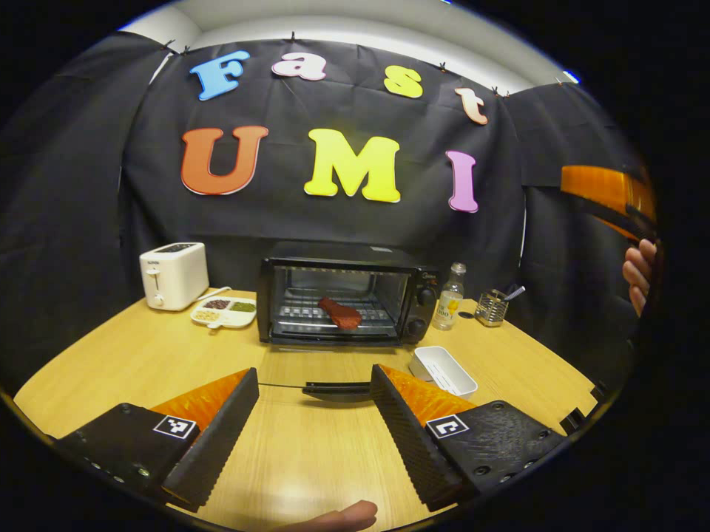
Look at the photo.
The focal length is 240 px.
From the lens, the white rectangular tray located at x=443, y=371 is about 35.9 cm away.
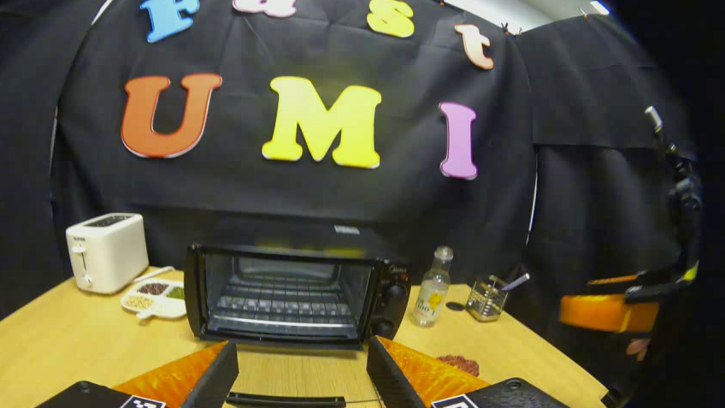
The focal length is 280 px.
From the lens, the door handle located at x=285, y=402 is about 20.7 cm away.
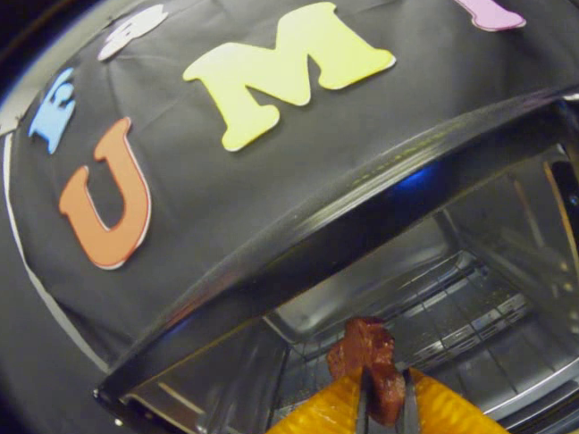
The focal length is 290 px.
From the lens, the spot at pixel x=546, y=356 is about 10.3 cm away.
